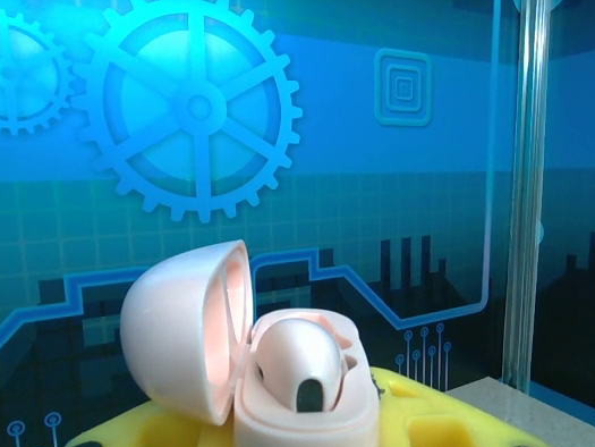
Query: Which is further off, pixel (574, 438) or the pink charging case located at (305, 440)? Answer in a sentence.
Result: That would be pixel (574, 438).
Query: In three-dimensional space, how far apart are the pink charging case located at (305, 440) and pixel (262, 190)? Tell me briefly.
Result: About 22.2 inches, straight-line.
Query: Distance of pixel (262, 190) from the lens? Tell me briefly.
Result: Around 24.0 inches.
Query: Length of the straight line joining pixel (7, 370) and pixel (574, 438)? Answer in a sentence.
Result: I'd say 30.7 inches.
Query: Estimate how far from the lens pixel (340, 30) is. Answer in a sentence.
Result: Its depth is about 25.3 inches.
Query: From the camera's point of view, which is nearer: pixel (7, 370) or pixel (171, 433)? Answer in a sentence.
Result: I'd say pixel (171, 433).
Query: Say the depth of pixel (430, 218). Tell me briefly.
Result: Looks like 29.6 inches.
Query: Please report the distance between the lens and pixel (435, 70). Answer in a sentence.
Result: I'd say 28.6 inches.
